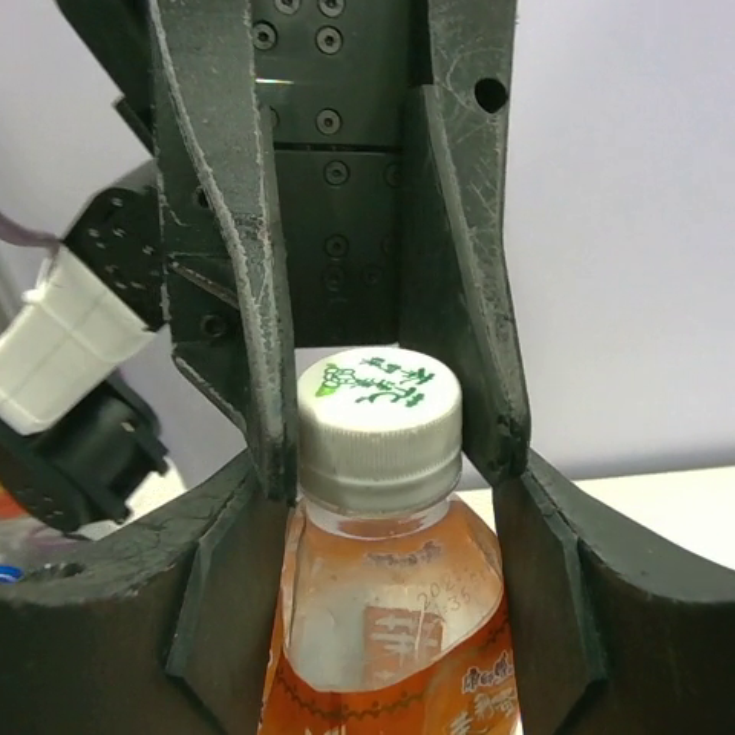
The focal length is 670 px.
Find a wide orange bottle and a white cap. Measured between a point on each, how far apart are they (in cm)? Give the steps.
Wide orange bottle: pixel (394, 654), depth ~ 11.0 cm
White cap: pixel (380, 391), depth ~ 11.3 cm
Offset across the image ~ 4.4 cm
Depth offset = 11.3 - 11.0 = 0.3 cm
Distance = sqrt(offset across the image**2 + depth offset**2) = sqrt(4.4**2 + 0.3**2) = 4.4 cm
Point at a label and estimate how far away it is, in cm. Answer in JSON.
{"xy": [457, 700], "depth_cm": 11.2}
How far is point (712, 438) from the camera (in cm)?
85.0
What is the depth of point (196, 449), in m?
0.80
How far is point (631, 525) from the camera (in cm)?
9.3
